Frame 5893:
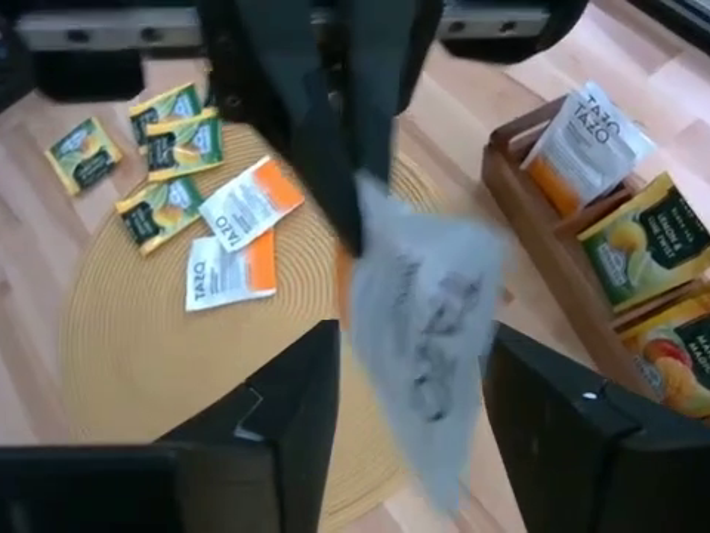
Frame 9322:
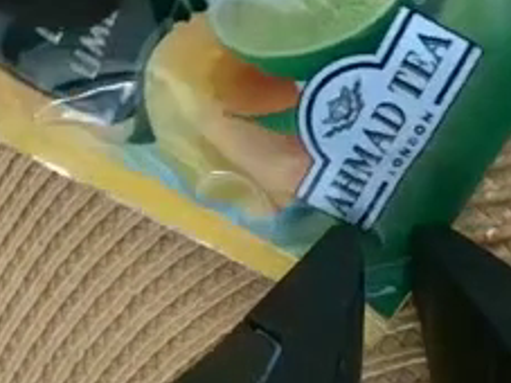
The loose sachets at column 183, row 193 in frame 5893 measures 2.8 in across.
